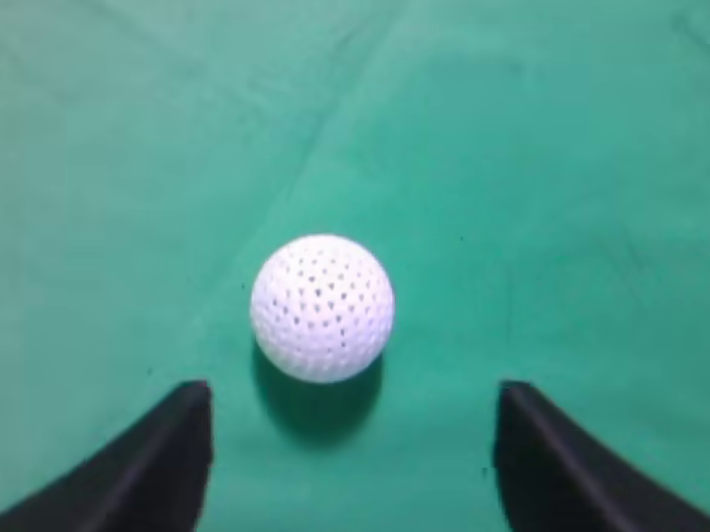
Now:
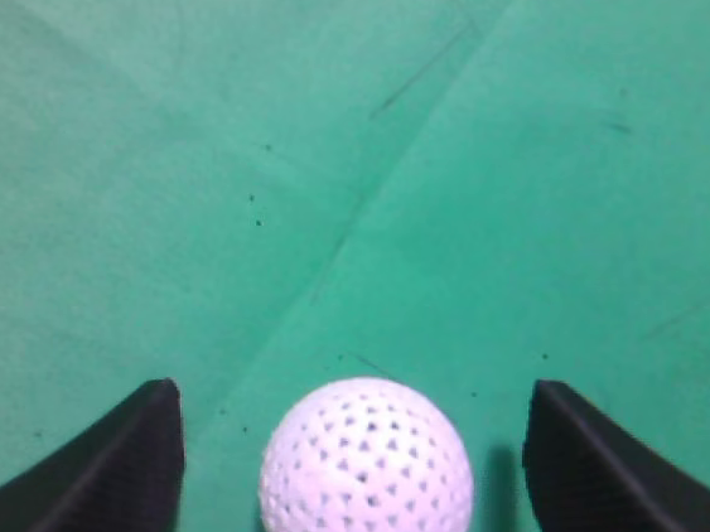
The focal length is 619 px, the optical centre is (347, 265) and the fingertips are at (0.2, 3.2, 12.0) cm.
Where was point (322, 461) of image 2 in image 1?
[288, 273]
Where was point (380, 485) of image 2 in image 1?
[323, 283]
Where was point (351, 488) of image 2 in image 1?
[305, 285]
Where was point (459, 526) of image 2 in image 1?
[382, 320]
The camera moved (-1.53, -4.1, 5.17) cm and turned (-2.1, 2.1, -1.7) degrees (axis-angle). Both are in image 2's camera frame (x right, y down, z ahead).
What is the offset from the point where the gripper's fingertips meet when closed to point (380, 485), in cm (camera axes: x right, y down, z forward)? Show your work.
Match in image 1: (323, 283)
Lens distortion: small
With the camera's turn undone = (323, 283) rotated by (2.1, -2.1, 1.7) degrees = (300, 259)
Disparity in y = 259 - 485 = -226 px
Pixels from centre = 259 - 265 = -6 px
Depth = (focal length * move down - pixels from centre * move ahead) / disparity = (619 * (-4.1) - (-6) * 5.17) / (-226) = (-2537.9 - (-31.02)) / (-226) = -2506.88 / (-226) = 11.1 cm
Right of the camera = (x - centre x) * depth / focal length = (380 - 347) * 11.1 / 619 = 0.6 cm
Down from the camera = (y - centre y) * depth / focal length = (485 - 265) * 11.1 / 619 = 3.9 cm
From the fingertips = (right, down, depth) - fingertips = (0.6, 3.9, 11.1) - (0.2, 3.2, 12.0) = (0.4, 0.7, -0.9) cm
Between the fingers? yes
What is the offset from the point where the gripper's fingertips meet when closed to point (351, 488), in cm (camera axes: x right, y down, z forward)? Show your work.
Match in image 1: (305, 285)
Lens distortion: small
With the camera's turn undone = (305, 285) rotated by (2.1, -2.1, 1.7) degrees = (282, 261)
Disparity in y = 261 - 488 = -227 px
Pixels from centre = 261 - 265 = -4 px
Depth = (focal length * move down - pixels from centre * move ahead) / disparity = (619 * (-4.1) - (-4) * 5.17) / (-227) = (-2537.9 - (-20.68)) / (-227) = -2517.22 / (-227) = 11.1 cm
Right of the camera = (x - centre x) * depth / focal length = (351 - 347) * 11.1 / 619 = 0.1 cm
Down from the camera = (y - centre y) * depth / focal length = (488 - 265) * 11.1 / 619 = 4.0 cm
From the fingertips = (right, down, depth) - fingertips = (0.1, 4.0, 11.1) - (0.2, 3.2, 12.0) = (-0.1, 0.8, -0.9) cm
Between the fingers? yes
